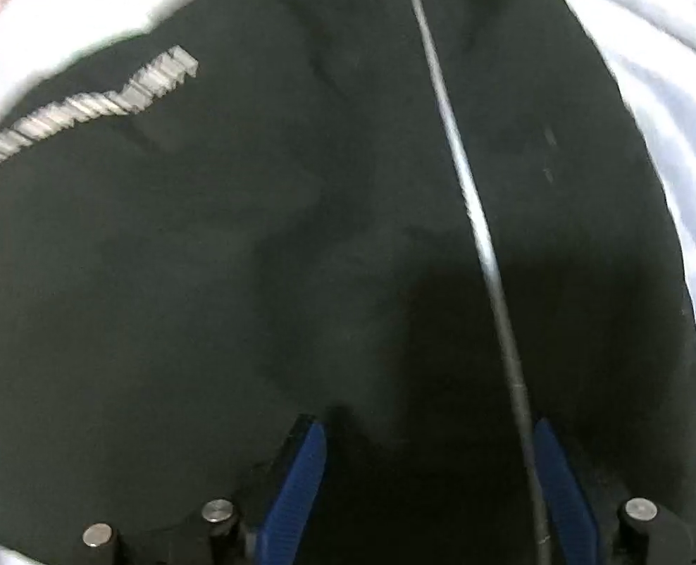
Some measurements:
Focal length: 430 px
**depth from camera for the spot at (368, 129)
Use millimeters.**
About 170 mm from the camera.

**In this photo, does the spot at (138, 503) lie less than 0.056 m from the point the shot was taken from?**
Nope

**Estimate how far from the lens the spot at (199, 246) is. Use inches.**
Somewhere near 6.5 in.

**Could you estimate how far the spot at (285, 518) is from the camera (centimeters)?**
Around 8.1 cm.

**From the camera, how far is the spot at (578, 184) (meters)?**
Roughly 0.138 m.

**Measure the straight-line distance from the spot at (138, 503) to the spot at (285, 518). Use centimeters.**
I'd say 9.3 cm.

